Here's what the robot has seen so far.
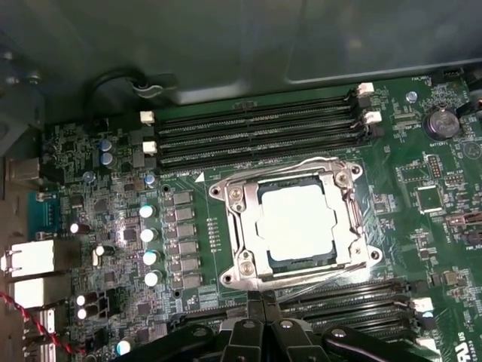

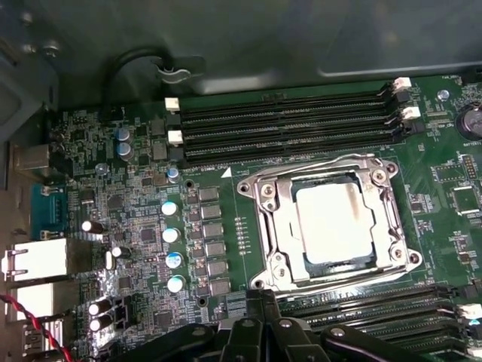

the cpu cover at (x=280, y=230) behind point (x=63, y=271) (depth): 3 centimeters
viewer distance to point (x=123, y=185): 17 centimeters
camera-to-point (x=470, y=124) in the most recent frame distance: 19 centimeters
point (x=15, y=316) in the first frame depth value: 16 centimeters
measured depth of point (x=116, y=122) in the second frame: 18 centimeters
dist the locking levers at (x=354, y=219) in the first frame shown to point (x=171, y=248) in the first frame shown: 12 centimeters
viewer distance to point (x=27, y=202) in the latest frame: 15 centimeters
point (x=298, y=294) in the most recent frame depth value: 17 centimeters
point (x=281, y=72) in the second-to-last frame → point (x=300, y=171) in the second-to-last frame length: 6 centimeters
